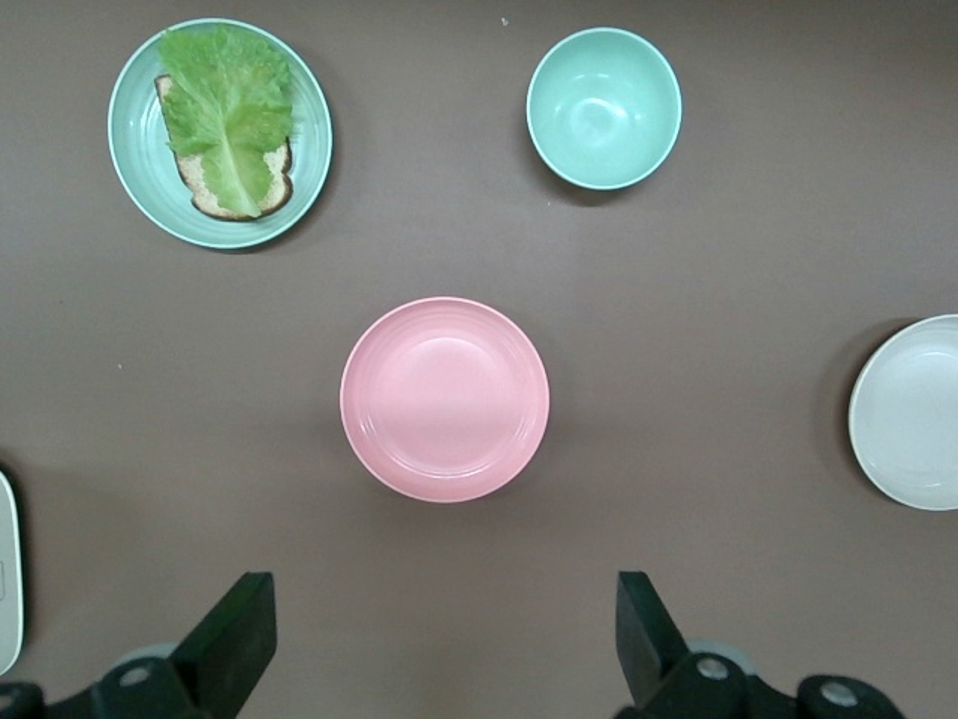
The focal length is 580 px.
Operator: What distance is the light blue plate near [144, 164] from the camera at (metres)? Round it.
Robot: About 0.53 m
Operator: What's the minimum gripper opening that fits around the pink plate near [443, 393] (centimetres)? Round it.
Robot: About 20 cm
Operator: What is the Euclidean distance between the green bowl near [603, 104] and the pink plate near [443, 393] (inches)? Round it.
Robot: About 12 in
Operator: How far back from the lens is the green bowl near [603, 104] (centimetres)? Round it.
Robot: About 53 cm
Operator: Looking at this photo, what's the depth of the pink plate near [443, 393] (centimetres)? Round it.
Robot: About 57 cm
